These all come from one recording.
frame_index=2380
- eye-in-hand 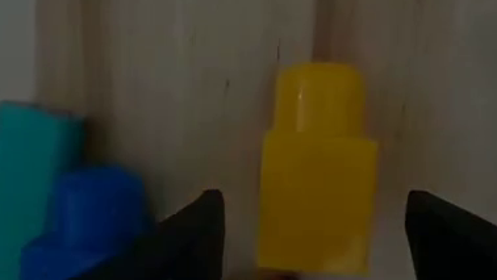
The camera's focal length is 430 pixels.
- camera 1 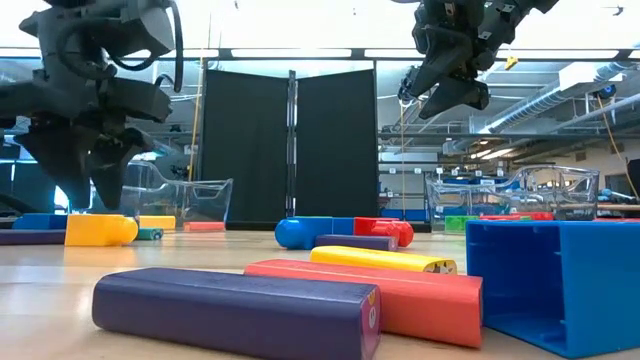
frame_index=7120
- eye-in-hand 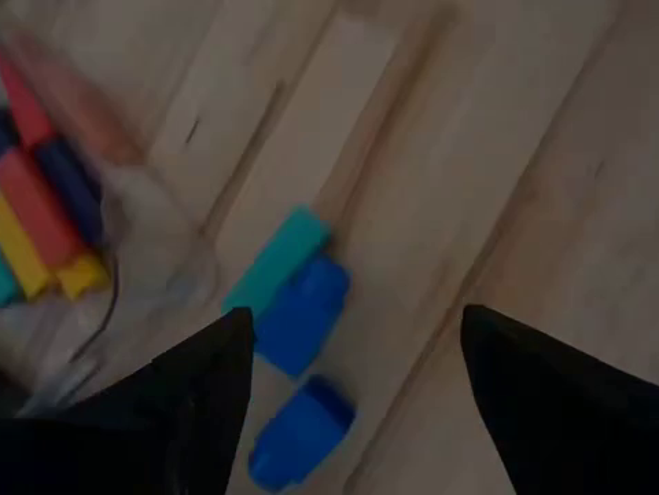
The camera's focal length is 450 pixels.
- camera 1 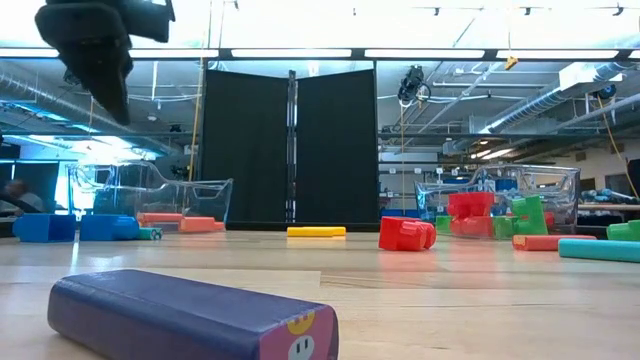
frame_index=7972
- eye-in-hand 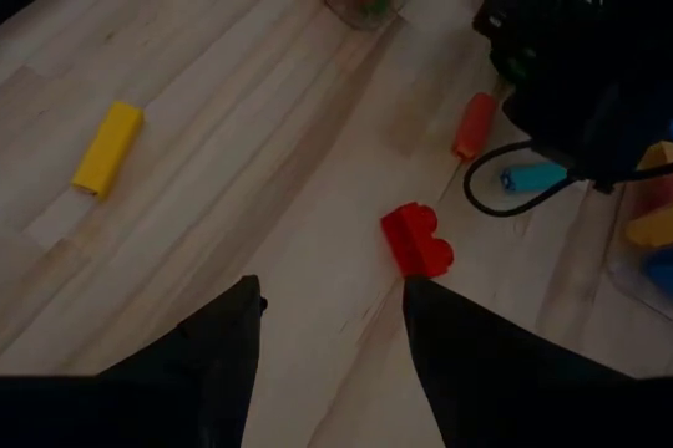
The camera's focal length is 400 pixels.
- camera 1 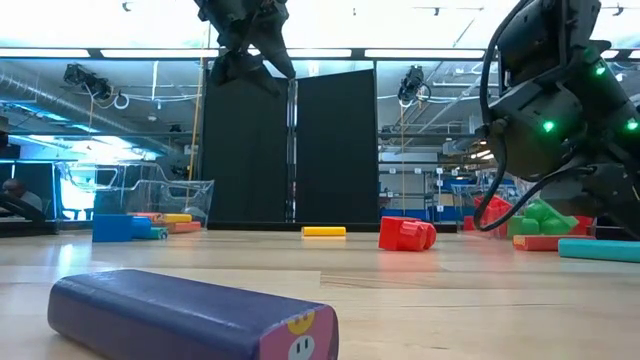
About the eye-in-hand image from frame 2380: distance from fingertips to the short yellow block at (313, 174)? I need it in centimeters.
1.3 cm
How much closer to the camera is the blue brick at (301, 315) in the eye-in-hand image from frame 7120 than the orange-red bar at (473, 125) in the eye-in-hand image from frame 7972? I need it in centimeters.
17.7 cm
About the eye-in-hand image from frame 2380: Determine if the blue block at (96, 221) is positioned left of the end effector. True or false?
true
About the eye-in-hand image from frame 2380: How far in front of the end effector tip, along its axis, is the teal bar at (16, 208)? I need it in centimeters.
2.1 cm
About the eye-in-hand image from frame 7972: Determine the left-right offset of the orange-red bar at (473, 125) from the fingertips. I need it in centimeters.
right 16.1 cm
